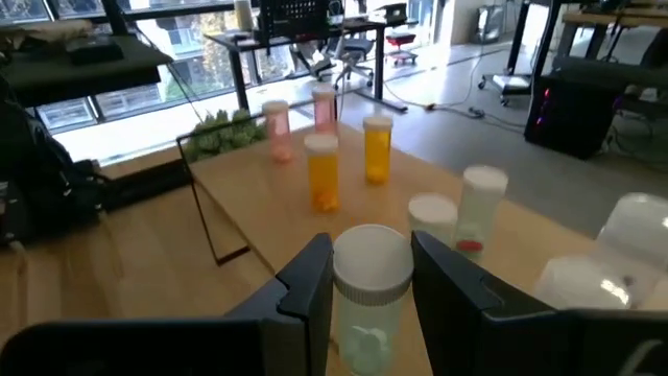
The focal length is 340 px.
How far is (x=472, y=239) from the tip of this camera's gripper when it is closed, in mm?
139

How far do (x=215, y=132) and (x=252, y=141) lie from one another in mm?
57

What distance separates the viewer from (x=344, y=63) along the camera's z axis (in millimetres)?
3784

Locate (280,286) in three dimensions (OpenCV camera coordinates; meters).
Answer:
(-0.012, 0.020, 0.069)

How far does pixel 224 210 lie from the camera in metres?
0.293

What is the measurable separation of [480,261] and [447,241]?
0.067 meters

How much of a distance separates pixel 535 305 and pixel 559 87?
2.717 metres

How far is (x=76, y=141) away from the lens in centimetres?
289.0

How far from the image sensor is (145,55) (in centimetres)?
88.4

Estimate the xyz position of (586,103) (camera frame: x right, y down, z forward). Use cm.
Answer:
(160.3, -55.0, 218.1)

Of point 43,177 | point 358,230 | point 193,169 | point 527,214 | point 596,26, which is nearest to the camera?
point 358,230

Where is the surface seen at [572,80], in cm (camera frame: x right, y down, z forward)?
(151.7, -70.0, 218.5)

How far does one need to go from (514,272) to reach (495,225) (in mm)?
49

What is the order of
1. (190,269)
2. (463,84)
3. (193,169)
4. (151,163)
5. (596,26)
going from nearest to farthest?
(193,169), (190,269), (151,163), (596,26), (463,84)

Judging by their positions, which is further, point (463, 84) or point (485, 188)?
point (463, 84)

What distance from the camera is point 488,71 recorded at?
394.0cm

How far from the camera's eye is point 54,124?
309.1 centimetres

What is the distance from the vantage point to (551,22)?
270.0cm

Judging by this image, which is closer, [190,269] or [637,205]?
[637,205]

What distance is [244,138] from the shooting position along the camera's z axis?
472 mm

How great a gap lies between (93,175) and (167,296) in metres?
0.312

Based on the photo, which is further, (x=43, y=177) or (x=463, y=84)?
(x=463, y=84)

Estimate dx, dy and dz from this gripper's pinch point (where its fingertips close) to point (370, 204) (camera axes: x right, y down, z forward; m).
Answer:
(0.015, -0.005, 0.184)

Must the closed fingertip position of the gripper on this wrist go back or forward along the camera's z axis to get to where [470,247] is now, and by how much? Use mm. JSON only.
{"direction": "forward", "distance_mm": 118}

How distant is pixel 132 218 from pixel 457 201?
49.3 centimetres

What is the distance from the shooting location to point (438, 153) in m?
2.427

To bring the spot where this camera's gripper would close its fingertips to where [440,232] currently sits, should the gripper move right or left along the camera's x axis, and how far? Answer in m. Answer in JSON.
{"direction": "right", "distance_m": 0.042}
